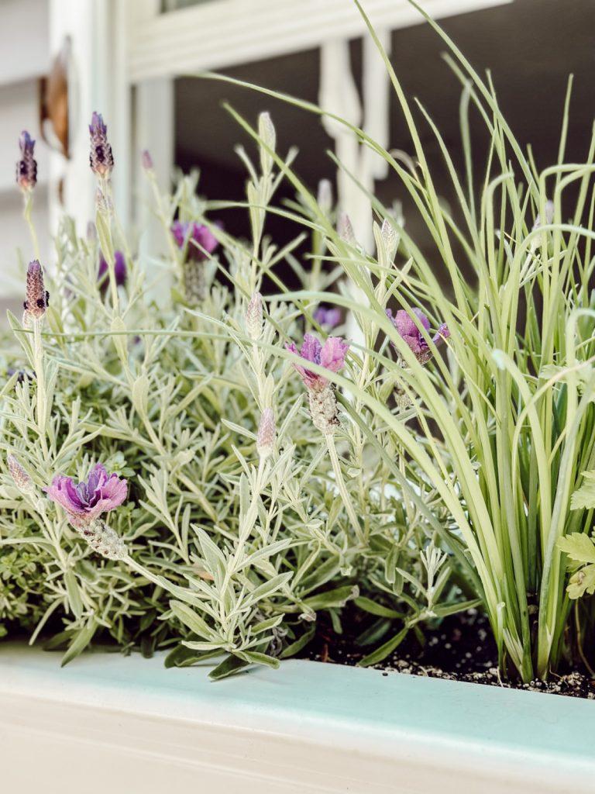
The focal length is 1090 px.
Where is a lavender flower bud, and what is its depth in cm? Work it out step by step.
Position in the image: (100, 146)
Edges: (96, 112), (103, 175)
Size in pixels = sqrt((103 - 96)^2 + (175 - 112)^2) = 63 px
True size ≈ 3.0 cm
Depth = focal length * true size / size in pixels = 1090 * 3.0 / 63 = 51.9 cm
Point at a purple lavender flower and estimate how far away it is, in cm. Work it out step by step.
Position in the image: (88, 495)
Edges: (53, 501), (127, 488)
Size in pixels = sqrt((127 - 53)^2 + (501 - 488)^2) = 75 px
True size ≈ 3.2 cm
Depth = focal length * true size / size in pixels = 1090 * 3.2 / 75 = 46.5 cm
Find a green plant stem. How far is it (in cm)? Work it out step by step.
Position in the image: (342, 487)
Edges: (326, 433), (362, 546)
Size in pixels = sqrt((362 - 326)^2 + (546 - 433)^2) = 119 px
True size ≈ 5.3 cm
Depth = focal length * true size / size in pixels = 1090 * 5.3 / 119 = 48.5 cm
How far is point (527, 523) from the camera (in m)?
0.499
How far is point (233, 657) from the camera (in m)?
0.492
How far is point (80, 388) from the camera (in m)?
0.580
